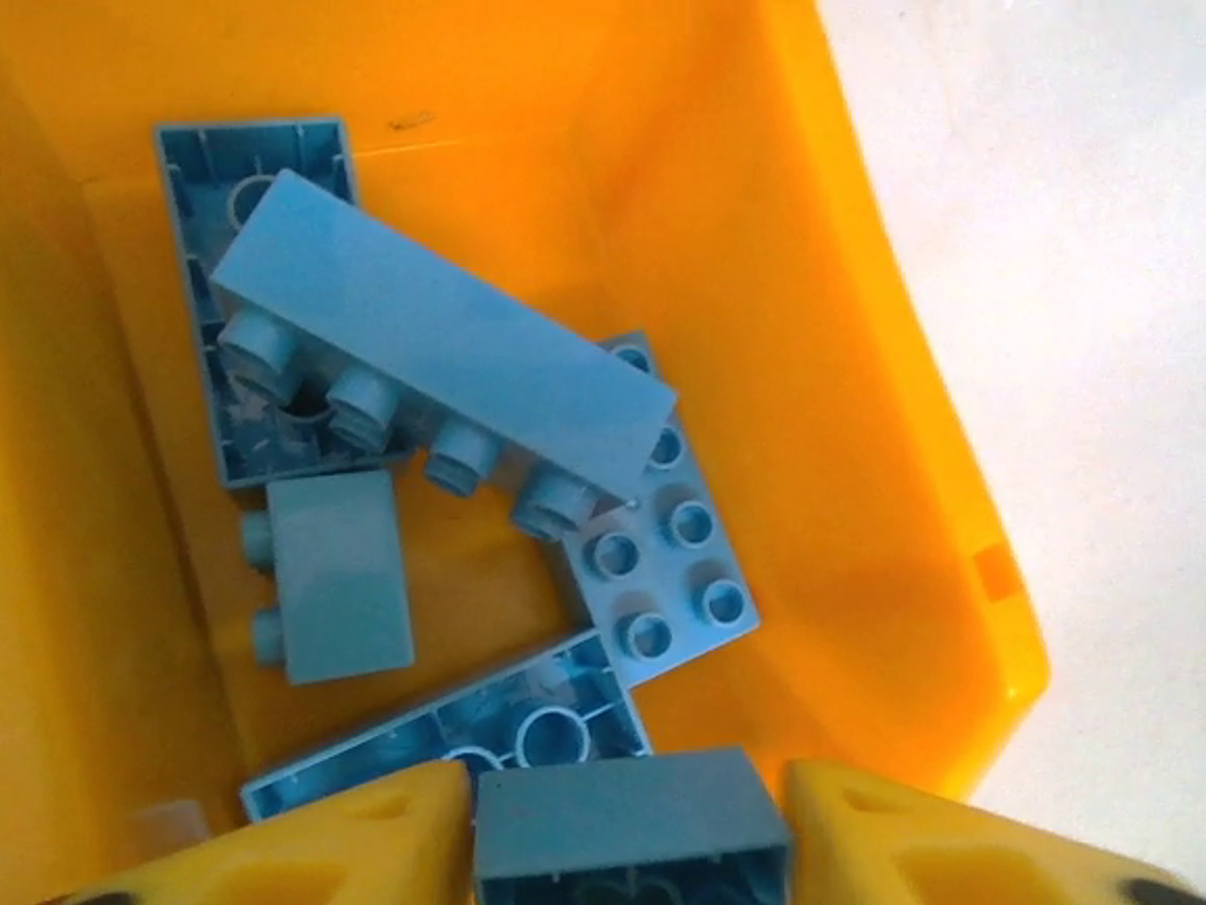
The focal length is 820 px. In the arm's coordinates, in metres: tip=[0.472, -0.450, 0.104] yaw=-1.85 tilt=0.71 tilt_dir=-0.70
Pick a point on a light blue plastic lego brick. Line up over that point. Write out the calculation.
Light blue plastic lego brick: at (556, 707)
Where the gripper would land: (624, 804)
Gap right in the picture ~ 0.003 m
Gap up in the picture ~ 0.008 m
Picture right, in the arm's axes = (cos(yaw), sin(yaw)) = (cos(-1.85), sin(-1.85)) = (-0.276, -0.961)
Picture up, in the arm's axes = (-sin(yaw), cos(yaw)) = (0.961, -0.276)
Move = gap right * picture right + gap up * picture up = 0.003 * (-0.276, -0.961) + 0.008 * (0.961, -0.276) = (0.007, -0.005) m
Target = tip + move = (0.472, -0.450) + (0.007, -0.005) = (0.479, -0.455) m
Distance to move = sqrt(0.007**2 + (-0.005)**2) = 0.009 m
Lined up before the move (within 0.02 m)? 0.009 < 0.02, so yes
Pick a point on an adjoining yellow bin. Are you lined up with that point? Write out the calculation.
Adjoining yellow bin: at (643, 165)
Where the gripper would land: (624, 804)
Gap right in the picture ~ 0.020 m
Gap up in the picture ~ 0.110 m
Picture right, in the arm's axes = (cos(yaw), sin(yaw)) = (cos(-1.85), sin(-1.85)) = (-0.276, -0.961)
Picture up, in the arm's axes = (-sin(yaw), cos(yaw)) = (0.961, -0.276)
Move = gap right * picture right + gap up * picture up = 0.020 * (-0.276, -0.961) + 0.110 * (0.961, -0.276) = (0.100, -0.050) m
Target = tip + move = (0.472, -0.450) + (0.100, -0.050) = (0.572, -0.500) m
Distance to move = sqrt(0.100**2 + (-0.050)**2) = 0.112 m
Lined up (within 0.02 m)? 0.112 >= 0.02, so no
